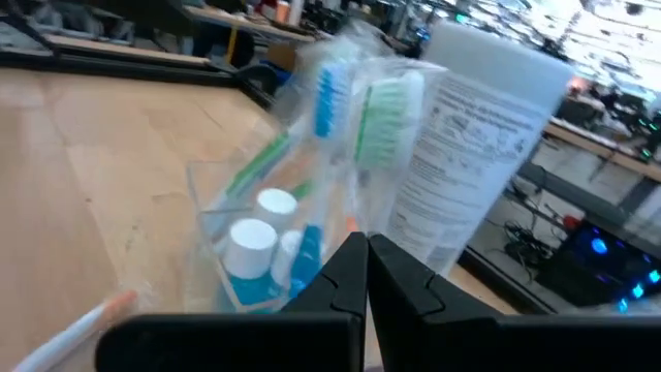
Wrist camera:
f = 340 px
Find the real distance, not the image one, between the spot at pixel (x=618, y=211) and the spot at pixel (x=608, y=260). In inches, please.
13

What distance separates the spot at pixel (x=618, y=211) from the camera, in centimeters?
197

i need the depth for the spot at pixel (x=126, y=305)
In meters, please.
0.20

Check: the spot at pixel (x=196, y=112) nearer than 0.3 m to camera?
No.

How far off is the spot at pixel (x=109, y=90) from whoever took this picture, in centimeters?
46

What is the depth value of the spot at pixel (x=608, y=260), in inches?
73

